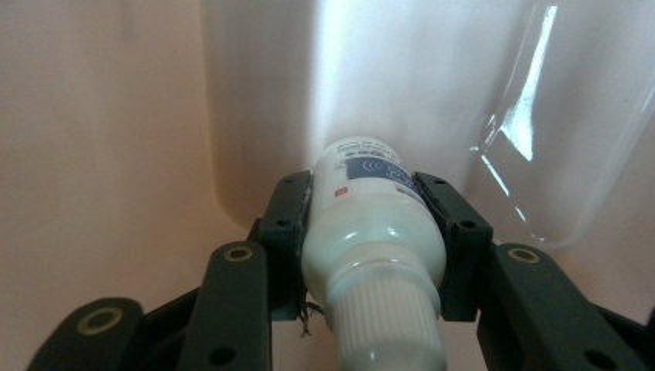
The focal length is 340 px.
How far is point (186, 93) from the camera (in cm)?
11.2
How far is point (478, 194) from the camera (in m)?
0.123
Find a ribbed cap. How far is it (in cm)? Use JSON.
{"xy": [383, 316], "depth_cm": 5.7}
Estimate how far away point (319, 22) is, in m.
0.102
